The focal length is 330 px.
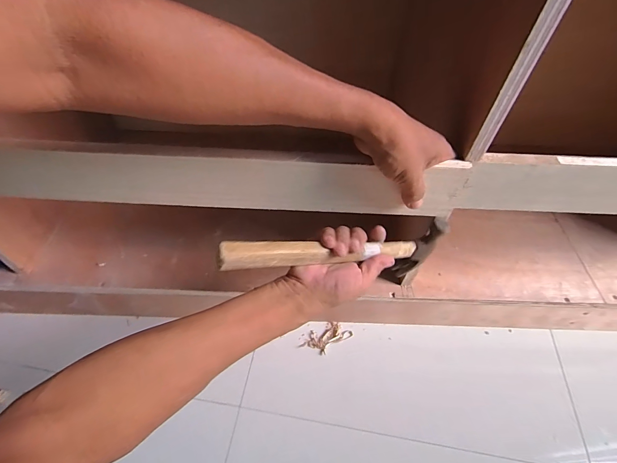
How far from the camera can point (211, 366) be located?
34.4 centimetres

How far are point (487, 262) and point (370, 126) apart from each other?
1.560ft

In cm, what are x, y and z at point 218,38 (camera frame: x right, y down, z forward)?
(-6.3, -13.6, 23.4)

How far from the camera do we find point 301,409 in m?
0.582

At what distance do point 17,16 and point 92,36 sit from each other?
0.110 feet

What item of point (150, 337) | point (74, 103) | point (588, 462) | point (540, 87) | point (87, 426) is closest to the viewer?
point (74, 103)

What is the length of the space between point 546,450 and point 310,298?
0.517m

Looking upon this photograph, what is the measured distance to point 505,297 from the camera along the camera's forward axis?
602 millimetres

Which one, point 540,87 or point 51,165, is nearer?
point 51,165

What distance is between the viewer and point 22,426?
0.854 feet

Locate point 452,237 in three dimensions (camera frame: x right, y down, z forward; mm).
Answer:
(295, 12, 681)

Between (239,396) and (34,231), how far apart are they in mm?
479

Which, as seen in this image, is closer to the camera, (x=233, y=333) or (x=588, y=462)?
(x=233, y=333)

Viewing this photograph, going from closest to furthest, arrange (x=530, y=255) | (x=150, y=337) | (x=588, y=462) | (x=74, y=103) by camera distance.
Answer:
(x=74, y=103), (x=150, y=337), (x=588, y=462), (x=530, y=255)

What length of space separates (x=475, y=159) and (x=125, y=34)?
0.355m

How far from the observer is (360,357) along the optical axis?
0.643 metres

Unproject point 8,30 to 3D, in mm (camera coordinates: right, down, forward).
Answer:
(-157, -105, 174)

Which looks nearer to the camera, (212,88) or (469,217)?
(212,88)

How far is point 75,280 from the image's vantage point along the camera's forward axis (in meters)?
0.588

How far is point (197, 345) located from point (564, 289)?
0.651m

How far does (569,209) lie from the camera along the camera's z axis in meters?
0.442

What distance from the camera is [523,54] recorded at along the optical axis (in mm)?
293

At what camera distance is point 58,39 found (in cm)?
19.2
